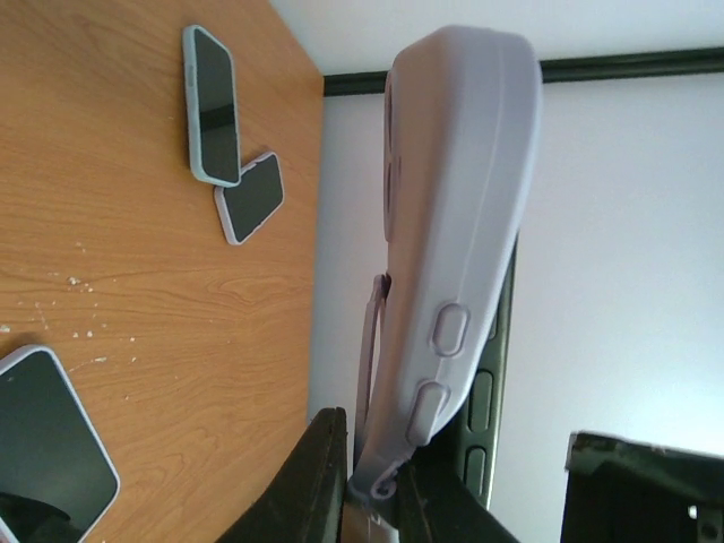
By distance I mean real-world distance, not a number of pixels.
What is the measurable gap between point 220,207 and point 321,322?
396 millimetres

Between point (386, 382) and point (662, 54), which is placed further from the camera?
point (662, 54)

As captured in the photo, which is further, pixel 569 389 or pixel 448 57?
pixel 569 389

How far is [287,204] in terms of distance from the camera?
67.2 cm

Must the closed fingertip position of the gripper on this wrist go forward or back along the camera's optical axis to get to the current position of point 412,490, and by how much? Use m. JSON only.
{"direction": "back", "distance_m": 0.034}

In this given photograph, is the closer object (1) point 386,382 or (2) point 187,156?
(1) point 386,382

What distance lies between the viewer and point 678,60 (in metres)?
0.693

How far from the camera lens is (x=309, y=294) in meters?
0.771

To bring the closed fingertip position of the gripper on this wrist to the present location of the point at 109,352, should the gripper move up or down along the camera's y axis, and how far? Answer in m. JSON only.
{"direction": "down", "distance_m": 0.029}

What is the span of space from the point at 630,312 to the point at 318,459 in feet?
2.561

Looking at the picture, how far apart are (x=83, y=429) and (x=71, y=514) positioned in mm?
59

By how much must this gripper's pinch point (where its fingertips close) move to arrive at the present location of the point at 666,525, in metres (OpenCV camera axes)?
(0.142, 0.083, 0.109)

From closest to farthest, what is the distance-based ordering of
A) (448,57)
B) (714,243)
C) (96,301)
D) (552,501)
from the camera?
(448,57) < (96,301) < (714,243) < (552,501)

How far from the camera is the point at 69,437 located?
1.017 ft

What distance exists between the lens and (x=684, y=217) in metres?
0.695

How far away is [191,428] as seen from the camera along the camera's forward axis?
0.463m

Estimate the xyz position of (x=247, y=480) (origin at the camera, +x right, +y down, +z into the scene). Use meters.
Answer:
(-0.148, 0.276, 0.584)

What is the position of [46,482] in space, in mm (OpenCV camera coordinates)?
(-210, 142, 296)

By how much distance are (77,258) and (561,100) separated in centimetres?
75.4

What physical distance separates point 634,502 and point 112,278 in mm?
377

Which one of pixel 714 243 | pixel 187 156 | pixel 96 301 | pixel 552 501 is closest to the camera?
pixel 96 301

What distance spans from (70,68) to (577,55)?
72.5 centimetres

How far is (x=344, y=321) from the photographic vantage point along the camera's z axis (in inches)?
32.58

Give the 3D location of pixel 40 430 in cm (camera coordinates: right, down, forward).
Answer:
(-21.0, 10.4, 28.9)

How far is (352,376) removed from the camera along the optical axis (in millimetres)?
821

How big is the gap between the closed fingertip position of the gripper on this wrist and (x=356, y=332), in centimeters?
73.1

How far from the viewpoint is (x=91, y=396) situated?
33.9cm
